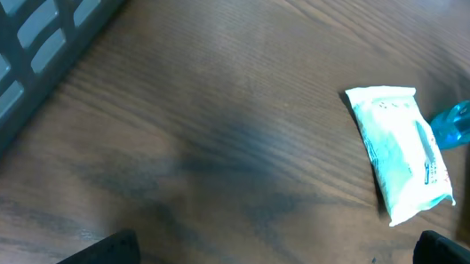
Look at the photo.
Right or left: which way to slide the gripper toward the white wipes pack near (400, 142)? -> right
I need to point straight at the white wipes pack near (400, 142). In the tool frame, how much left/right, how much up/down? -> right: 10.4 cm, down: 3.1 cm
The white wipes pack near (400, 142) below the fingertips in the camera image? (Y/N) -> N
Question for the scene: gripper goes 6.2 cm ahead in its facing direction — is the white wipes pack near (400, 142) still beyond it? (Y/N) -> Y
